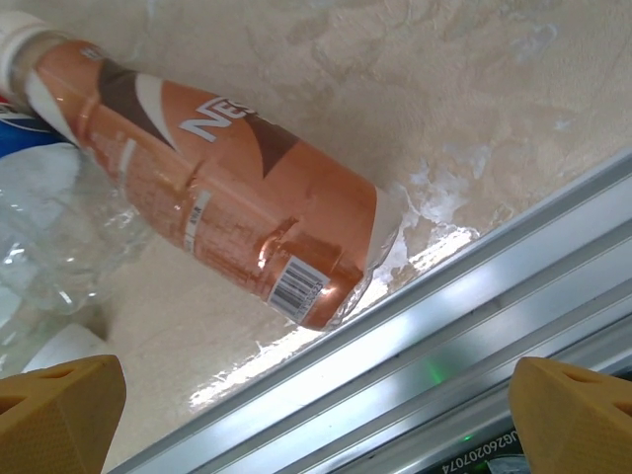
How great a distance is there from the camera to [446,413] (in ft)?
0.69

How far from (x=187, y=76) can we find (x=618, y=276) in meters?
0.22

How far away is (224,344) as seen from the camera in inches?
7.80

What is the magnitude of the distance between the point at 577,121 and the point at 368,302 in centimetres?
12.2

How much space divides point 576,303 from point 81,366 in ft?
0.69

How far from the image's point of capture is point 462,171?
17.4cm

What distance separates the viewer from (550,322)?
0.20m

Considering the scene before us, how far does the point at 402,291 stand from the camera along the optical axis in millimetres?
191

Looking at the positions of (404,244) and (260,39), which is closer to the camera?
(260,39)

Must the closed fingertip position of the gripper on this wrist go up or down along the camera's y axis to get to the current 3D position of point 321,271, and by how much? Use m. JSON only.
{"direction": "up", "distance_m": 0.023}

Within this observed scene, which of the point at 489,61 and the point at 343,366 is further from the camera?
the point at 343,366

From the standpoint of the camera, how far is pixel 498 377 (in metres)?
0.20

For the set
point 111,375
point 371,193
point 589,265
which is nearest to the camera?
point 111,375

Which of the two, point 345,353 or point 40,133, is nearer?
point 40,133

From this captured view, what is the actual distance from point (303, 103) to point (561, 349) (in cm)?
17.8

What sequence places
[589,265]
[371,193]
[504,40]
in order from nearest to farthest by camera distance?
[371,193] → [504,40] → [589,265]

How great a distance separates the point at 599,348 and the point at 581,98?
4.81 inches

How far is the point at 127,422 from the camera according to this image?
21.3cm

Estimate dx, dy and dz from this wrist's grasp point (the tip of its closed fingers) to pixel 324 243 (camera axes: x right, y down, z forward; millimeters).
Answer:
(3, -31, 25)

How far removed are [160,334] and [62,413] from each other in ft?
0.42

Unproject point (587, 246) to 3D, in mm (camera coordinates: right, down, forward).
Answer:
(132, 6, 185)

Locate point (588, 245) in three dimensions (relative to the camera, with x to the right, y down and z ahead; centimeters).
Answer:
(13.2, 0.5, 18.5)

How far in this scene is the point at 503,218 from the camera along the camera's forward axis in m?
0.18

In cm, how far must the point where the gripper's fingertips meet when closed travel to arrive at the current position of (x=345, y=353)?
11.3

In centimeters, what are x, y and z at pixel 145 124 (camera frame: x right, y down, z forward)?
(-5.4, -3.5, 12.5)

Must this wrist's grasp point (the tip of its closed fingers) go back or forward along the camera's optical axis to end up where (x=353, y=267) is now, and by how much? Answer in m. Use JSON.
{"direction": "forward", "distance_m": 0.024}

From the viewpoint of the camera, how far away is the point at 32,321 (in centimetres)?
18.0
